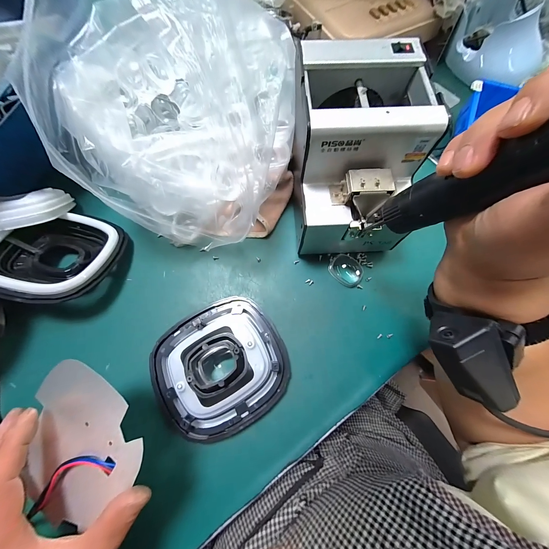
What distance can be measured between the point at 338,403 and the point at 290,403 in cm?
5.4

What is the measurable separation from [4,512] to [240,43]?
473 millimetres

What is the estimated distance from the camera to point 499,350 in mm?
146

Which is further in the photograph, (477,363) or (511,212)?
(477,363)

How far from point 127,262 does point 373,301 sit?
12.79 inches

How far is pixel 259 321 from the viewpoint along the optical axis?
28.2 cm

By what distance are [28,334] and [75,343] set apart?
6.0 centimetres

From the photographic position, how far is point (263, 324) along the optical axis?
0.923ft

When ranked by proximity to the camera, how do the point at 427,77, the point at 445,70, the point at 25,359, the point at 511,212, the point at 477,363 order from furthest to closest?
the point at 445,70 > the point at 25,359 > the point at 427,77 > the point at 477,363 > the point at 511,212

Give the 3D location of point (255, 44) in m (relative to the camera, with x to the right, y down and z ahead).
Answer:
(-0.024, -0.280, 0.290)

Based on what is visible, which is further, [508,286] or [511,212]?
[508,286]

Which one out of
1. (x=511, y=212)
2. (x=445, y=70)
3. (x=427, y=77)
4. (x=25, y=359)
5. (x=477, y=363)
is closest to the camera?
(x=511, y=212)

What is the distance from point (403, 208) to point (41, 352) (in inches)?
16.08

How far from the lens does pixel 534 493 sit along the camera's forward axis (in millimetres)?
162

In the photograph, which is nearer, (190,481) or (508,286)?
(508,286)

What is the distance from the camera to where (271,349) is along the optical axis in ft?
0.891

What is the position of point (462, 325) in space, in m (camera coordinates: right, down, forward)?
(0.117, 0.032, 0.148)

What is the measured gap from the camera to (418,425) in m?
0.388

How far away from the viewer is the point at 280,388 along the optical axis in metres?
0.259

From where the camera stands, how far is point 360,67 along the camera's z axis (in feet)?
0.781

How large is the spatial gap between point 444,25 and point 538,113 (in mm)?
592

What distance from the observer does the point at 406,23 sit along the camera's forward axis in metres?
0.414

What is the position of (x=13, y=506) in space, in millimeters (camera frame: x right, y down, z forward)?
(-169, 150, 154)
